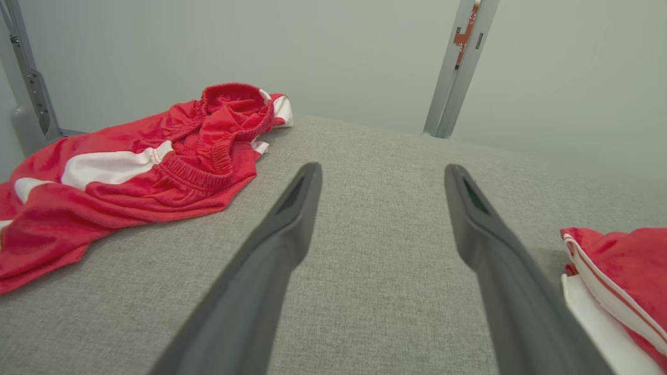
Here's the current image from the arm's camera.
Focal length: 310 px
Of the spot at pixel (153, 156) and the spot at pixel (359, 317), the spot at pixel (153, 156) is higher.
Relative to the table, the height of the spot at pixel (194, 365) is 0.138 meters.
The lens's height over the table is 0.199 meters.
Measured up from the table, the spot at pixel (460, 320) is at 0.000 meters.
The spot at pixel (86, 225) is 0.015 meters above the table.
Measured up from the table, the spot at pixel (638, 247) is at 0.052 meters.
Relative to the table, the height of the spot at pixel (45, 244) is 0.016 meters.
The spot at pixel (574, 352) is 0.149 meters above the table.
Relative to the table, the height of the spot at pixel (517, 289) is 0.148 meters.
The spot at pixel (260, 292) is 0.137 meters above the table.
